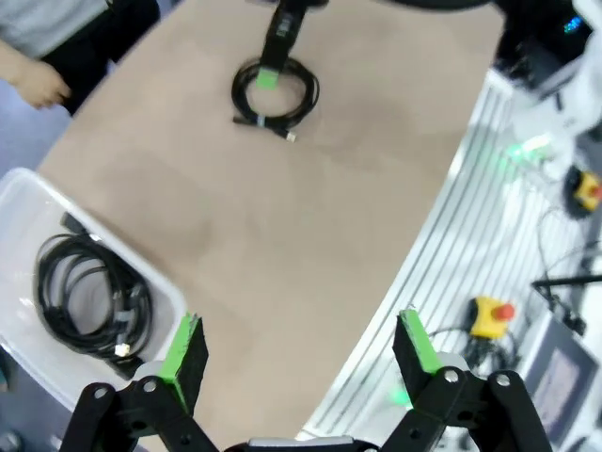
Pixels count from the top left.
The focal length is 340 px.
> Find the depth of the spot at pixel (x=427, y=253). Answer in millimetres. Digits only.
678
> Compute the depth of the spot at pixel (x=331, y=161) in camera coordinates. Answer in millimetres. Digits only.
521
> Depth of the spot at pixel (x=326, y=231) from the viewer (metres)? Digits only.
0.503
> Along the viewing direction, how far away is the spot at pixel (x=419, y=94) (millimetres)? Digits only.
563
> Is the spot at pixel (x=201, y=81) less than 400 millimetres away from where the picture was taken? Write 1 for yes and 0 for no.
0
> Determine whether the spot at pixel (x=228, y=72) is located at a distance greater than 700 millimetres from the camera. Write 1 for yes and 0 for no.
0
